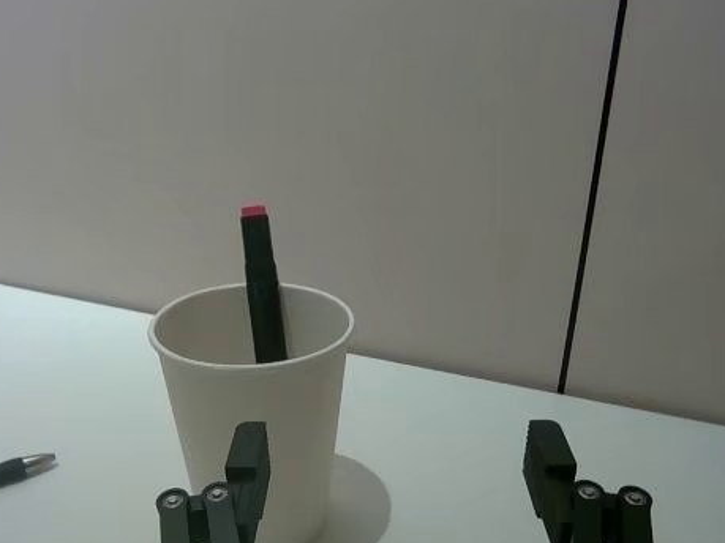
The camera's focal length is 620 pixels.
How far does the point at x=349, y=419 lie from the point of view of this shot, in meters?
The camera is 0.403 m from the point at x=349, y=419.

Check which of the point at x=180, y=537 and the point at x=477, y=106 is farther from the camera.
The point at x=477, y=106, by depth.

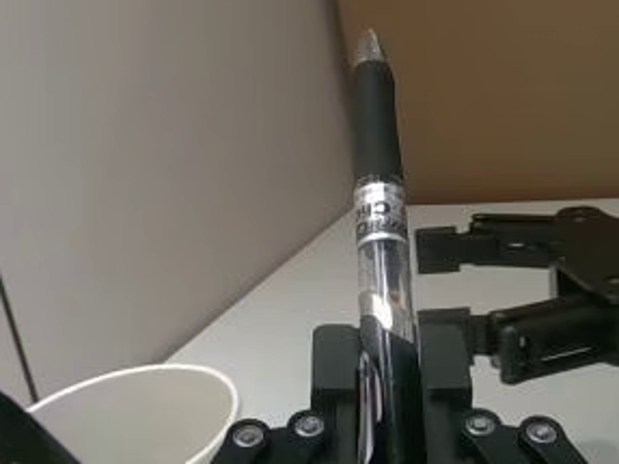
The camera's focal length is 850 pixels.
How far does the point at x=244, y=333 lie from the point of view of this shot, in meters?
The camera is 0.634 m from the point at x=244, y=333.

Check which of the point at x=16, y=344 and the point at x=324, y=203 is farther from the camera.
The point at x=324, y=203, by depth.

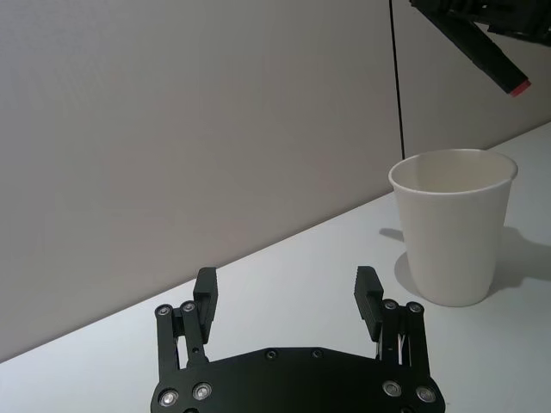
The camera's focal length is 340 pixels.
How far does the point at x=38, y=116 lie from the point of view of this shot, in meters?
The camera is 0.301 m from the point at x=38, y=116.

Check which of the point at x=406, y=354 and the point at x=409, y=64 is farther from the camera.
The point at x=409, y=64, by depth.

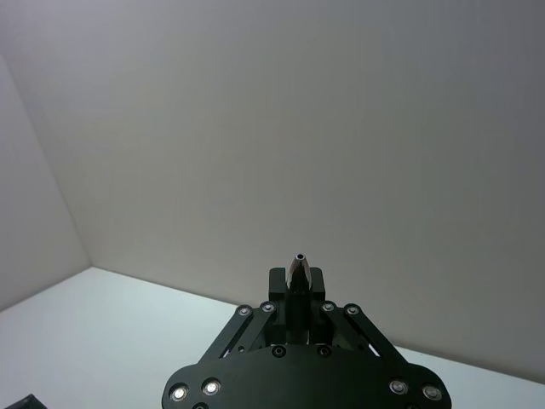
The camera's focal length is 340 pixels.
How far does the point at x=387, y=84 lie from the point of view of this shot, in meters?
The camera is 0.288 m from the point at x=387, y=84.

Check which of the point at x=142, y=19 and the point at x=12, y=273 is farther from the camera.
The point at x=12, y=273, by depth.

